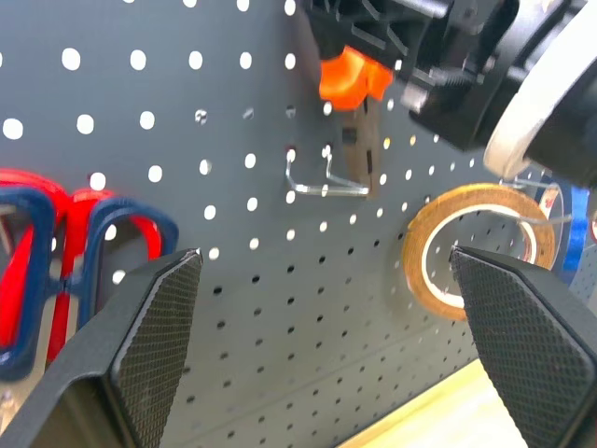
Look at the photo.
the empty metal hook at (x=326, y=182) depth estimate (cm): 21
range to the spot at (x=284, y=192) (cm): 20
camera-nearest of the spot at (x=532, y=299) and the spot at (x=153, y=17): spot at (x=532, y=299)
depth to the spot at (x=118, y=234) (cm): 16
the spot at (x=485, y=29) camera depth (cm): 11
